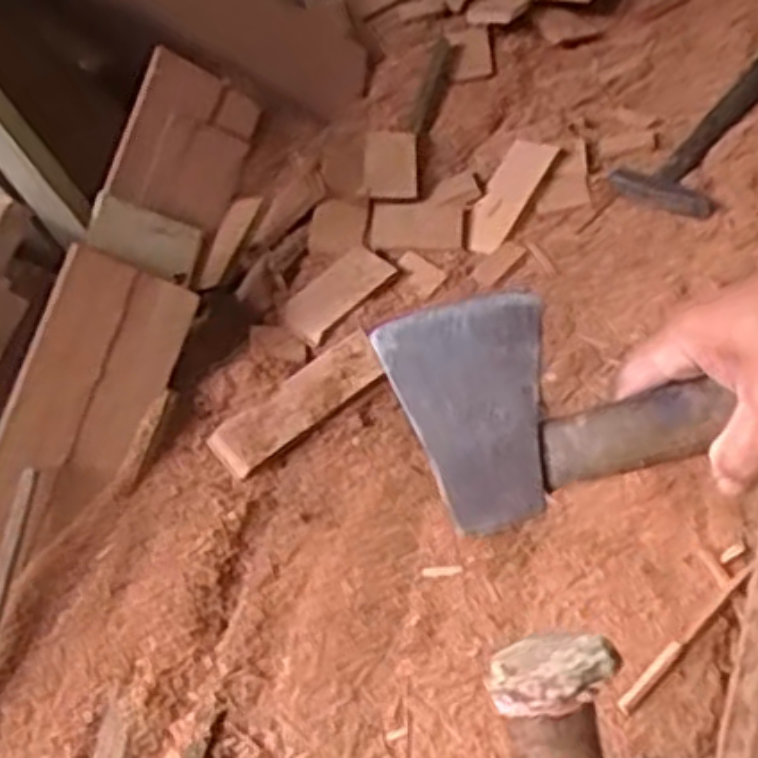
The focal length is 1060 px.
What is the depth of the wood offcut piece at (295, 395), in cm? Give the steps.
Opposite edges: (219, 462), (373, 348)
Actual span ≈ 15.5 cm
Span in the image = √((373 − 219)² + (462 − 348)²) = 192 px
Depth = focal length × actual span ÷ span in the image = 1060 × 15.5 ÷ 192 = 85.6 cm
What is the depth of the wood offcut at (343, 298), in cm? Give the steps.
Opposite edges: (292, 332), (377, 254)
Actual span ≈ 10.0 cm
Span in the image = √((377 − 292)² + (332 − 254)²) = 115 px
Depth = focal length × actual span ÷ span in the image = 1060 × 10.0 ÷ 115 = 92.2 cm
